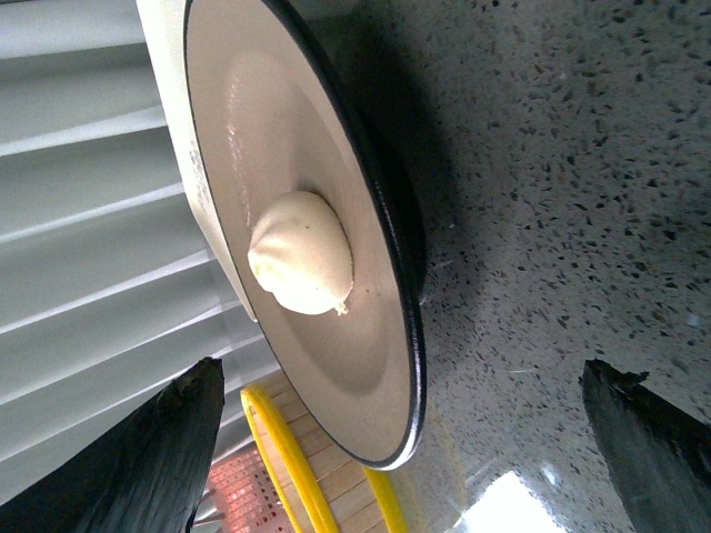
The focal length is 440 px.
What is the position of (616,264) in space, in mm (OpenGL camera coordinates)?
(66, 2, -111)

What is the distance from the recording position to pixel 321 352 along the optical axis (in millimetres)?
255

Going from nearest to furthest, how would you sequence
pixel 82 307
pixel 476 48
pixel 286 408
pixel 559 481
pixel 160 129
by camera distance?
pixel 476 48
pixel 559 481
pixel 286 408
pixel 160 129
pixel 82 307

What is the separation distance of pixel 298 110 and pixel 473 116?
0.087 meters

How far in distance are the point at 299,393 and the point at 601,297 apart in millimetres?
197

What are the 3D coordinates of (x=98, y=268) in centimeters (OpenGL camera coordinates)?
(-42.4, 0.7, -72.3)

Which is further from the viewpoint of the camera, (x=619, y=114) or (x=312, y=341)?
(x=312, y=341)

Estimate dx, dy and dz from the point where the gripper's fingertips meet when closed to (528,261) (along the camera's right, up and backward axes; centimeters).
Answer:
(4.6, 2.6, -3.7)

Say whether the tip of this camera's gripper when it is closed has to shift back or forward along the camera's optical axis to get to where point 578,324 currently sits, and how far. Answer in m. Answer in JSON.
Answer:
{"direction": "forward", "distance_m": 0.029}

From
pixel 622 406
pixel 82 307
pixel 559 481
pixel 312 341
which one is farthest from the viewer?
pixel 82 307

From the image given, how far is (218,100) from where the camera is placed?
0.240 m

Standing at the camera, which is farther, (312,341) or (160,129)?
(160,129)

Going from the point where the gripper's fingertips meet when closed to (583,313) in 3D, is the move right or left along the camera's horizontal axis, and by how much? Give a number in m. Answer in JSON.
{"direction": "right", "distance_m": 0.057}

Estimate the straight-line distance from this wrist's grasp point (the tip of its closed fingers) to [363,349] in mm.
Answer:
115

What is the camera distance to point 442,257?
17.7 centimetres

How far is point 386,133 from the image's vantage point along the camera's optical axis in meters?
0.179

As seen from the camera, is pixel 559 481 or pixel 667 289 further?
pixel 559 481

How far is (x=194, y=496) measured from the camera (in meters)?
0.089

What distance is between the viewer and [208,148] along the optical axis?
0.275 m

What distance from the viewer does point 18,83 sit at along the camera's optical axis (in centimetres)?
53.6

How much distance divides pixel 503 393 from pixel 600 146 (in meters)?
0.106

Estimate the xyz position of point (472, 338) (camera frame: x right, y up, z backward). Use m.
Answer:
(0.047, -0.027, -0.179)

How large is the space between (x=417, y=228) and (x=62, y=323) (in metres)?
0.796

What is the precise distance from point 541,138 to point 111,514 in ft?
0.401

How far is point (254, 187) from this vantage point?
0.273m

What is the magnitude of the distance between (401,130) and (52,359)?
2.734 ft

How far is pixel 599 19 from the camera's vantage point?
0.306 feet
